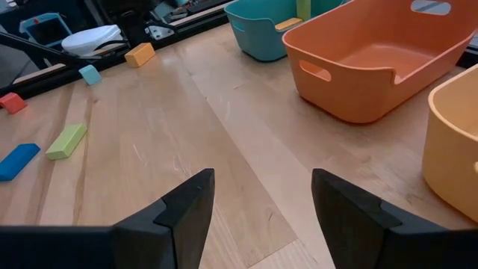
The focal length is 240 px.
Input: Which lies at the greater depth: the orange bin located at column 372, row 51 or the orange cube located at column 12, row 103?
Output: orange cube
Input: Along whichever side is longest, how long is the block located at column 62, row 148 in cm? Leave out the unit.
Output: 6.5
Input: How far away from the viewer does the block located at column 62, row 148 sit in cm? Leave out the unit.
Output: 34.0
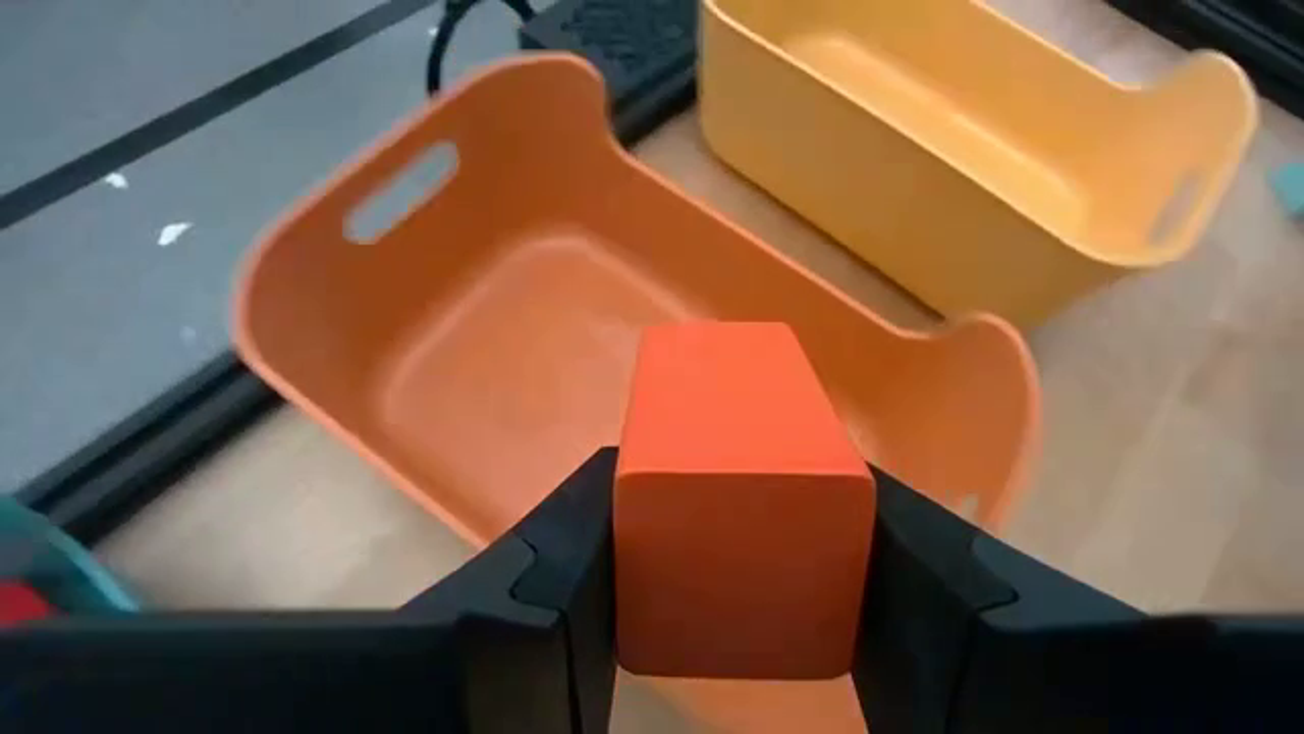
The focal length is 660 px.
Input: Which lies at the greater depth: the orange bin located at column 445, row 335 or the red-orange block?
Output: orange bin
